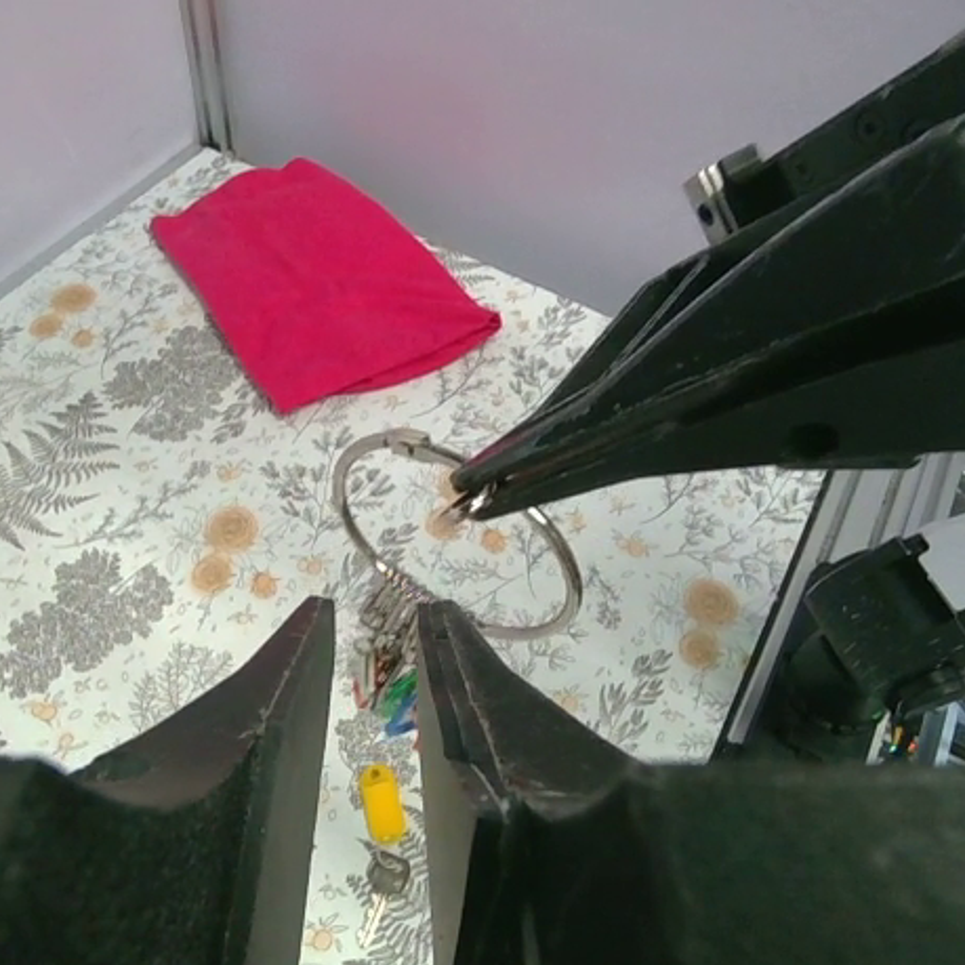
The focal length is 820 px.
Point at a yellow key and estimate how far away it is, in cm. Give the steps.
Position in the image: (381, 799)
Opposite edges: (375, 767), (390, 843)
Size in pixels = √((390 − 375)² + (843 − 767)²) = 77 px
Real size ≈ 4.6 cm
Depth = focal length × real size ÷ size in pixels = 820 × 4.6 ÷ 77 = 49.0 cm
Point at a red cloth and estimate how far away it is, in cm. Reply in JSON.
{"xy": [331, 303], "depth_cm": 72.6}
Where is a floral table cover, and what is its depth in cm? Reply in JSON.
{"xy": [64, 524], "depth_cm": 60.9}
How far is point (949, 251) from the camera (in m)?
0.12
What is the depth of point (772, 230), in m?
0.16
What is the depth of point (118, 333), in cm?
72.3
